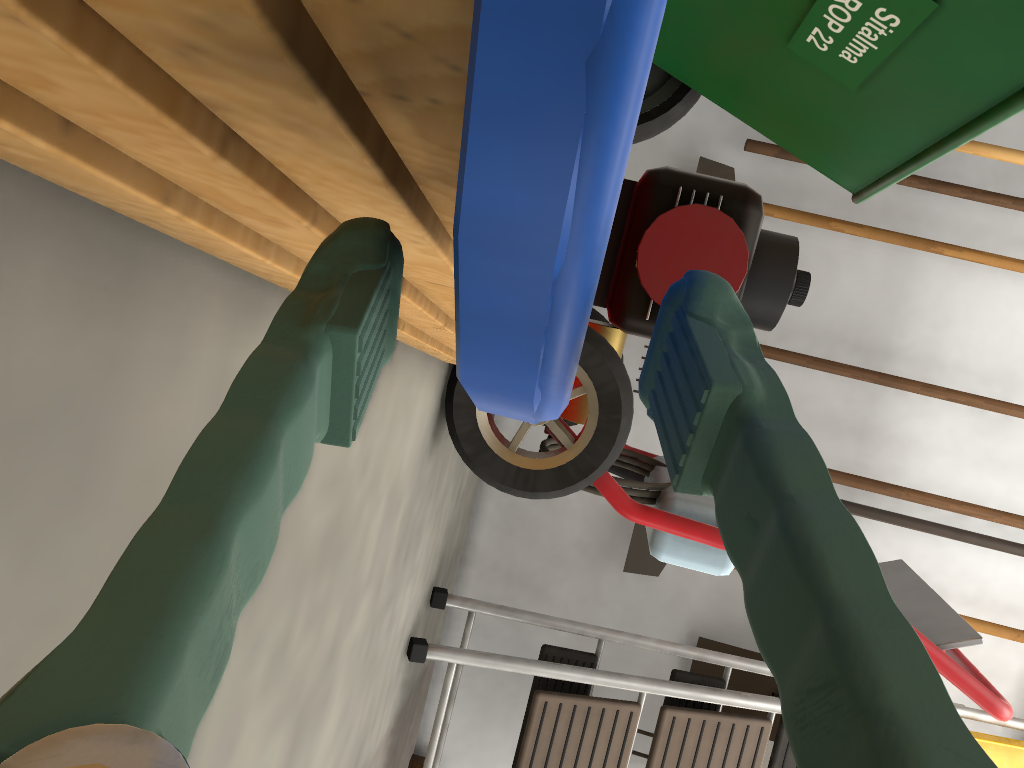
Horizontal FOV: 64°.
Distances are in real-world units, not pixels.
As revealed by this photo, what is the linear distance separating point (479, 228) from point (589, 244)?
0.017 meters

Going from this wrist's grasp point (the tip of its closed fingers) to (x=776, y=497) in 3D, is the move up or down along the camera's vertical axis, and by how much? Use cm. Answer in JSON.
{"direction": "down", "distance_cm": 3.1}

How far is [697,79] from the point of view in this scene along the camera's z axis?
0.909m

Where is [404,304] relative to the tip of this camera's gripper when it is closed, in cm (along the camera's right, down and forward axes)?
(-6.7, -3.3, 31.0)

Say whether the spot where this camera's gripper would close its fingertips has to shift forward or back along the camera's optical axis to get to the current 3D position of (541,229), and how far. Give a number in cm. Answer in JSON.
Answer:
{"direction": "back", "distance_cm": 5.2}

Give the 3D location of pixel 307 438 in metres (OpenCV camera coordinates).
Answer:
(-0.032, 0.009, 0.130)

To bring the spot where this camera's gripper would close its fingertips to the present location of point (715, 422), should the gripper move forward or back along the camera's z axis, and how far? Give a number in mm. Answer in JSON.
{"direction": "back", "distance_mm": 31}

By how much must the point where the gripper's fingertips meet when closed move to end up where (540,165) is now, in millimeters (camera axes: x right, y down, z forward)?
(1, -17, -59)

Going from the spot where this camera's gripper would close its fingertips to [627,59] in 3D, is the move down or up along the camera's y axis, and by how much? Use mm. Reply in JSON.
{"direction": "up", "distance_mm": 28}

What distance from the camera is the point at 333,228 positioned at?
30.5cm

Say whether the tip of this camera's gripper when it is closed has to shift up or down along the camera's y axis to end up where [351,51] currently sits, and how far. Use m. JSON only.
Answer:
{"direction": "up", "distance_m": 0.049}

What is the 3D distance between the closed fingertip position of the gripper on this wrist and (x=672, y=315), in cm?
3.1

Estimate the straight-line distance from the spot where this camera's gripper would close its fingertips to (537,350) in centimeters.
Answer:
2.6

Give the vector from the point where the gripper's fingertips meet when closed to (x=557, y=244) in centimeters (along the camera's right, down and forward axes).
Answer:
(0.4, -0.7, -5.1)

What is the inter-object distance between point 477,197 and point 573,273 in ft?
0.065

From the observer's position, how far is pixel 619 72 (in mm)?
106

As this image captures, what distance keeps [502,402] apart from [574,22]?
0.319ft

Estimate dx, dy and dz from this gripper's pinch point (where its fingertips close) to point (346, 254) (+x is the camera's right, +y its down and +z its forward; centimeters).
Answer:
(-3.5, -1.1, -2.0)

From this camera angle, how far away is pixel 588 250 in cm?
12.8

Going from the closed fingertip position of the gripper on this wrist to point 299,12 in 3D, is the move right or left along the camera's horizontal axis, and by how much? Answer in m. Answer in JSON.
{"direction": "left", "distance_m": 0.040}
